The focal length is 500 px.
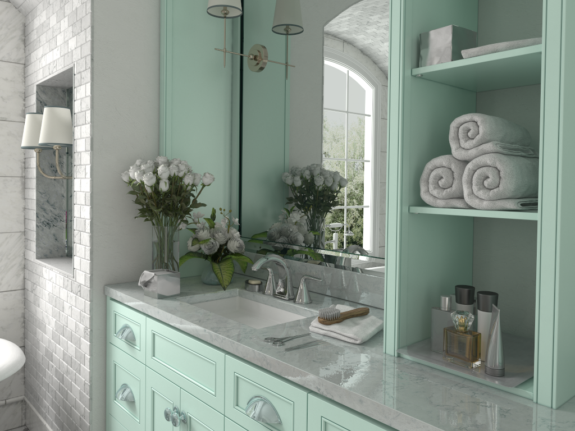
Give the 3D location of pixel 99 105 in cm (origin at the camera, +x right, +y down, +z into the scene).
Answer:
(-92, -43, 243)

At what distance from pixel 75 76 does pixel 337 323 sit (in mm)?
1845

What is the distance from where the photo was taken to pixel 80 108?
2.51 m

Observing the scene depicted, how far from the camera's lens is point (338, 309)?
1.77 m

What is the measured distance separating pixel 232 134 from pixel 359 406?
1.92m

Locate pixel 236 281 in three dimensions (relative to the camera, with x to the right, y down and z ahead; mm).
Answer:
(-270, 456, 2611)

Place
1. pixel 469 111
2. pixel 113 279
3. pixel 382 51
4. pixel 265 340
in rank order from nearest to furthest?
pixel 265 340
pixel 469 111
pixel 382 51
pixel 113 279

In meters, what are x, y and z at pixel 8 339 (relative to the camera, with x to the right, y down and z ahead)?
(-1.84, 0.96, 3.28)

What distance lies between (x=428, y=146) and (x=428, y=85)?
19 centimetres

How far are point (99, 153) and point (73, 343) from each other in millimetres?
1014

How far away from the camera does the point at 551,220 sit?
3.81 feet

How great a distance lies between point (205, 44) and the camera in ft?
9.02

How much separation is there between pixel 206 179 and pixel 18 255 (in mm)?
1755

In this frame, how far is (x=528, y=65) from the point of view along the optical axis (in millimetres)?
1360

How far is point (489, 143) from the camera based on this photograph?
4.38 feet

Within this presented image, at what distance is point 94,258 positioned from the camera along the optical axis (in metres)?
2.43

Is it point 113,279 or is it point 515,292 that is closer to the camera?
point 515,292

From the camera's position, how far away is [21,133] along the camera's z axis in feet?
10.8

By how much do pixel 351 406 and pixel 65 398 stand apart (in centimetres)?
208

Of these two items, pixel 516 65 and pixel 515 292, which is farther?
pixel 515 292

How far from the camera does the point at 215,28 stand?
279cm

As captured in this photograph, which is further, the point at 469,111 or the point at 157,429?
the point at 157,429

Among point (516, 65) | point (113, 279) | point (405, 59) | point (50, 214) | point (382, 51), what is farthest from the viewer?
point (50, 214)
